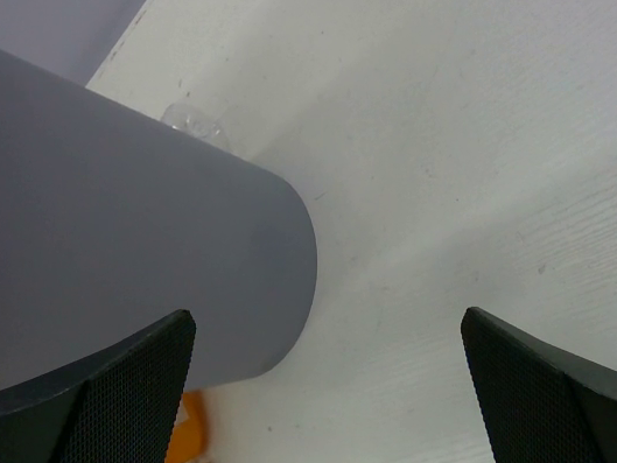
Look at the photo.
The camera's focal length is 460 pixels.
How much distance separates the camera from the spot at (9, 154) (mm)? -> Approximately 198 mm.
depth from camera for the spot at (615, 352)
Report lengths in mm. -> Roughly 217 mm.
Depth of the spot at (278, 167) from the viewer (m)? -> The depth is 0.410 m.
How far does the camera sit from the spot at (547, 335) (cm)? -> Depth: 23.9 cm.
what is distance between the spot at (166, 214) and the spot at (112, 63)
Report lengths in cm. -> It's about 53.3 cm.
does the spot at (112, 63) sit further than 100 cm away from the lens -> No.
